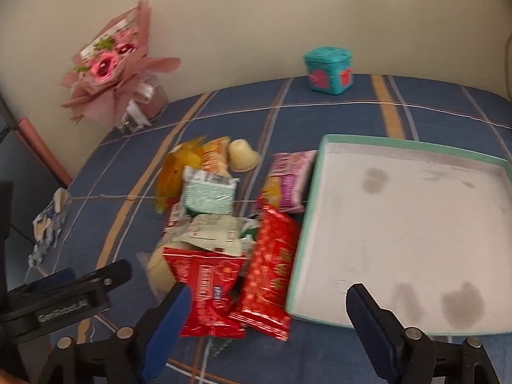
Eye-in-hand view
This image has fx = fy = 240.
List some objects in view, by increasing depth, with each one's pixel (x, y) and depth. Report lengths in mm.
1. red snack packet: [210, 276], 183 mm
2. red snack packet: [261, 307], 192 mm
3. pale green snack packet: [219, 233], 220 mm
4. purple snack packet: [288, 175], 259 mm
5. pale green snack packet: [204, 192], 274 mm
6. yellow plastic packet: [169, 184], 295 mm
7. teal box: [329, 69], 359 mm
8. pink flower bouquet: [113, 82], 385 mm

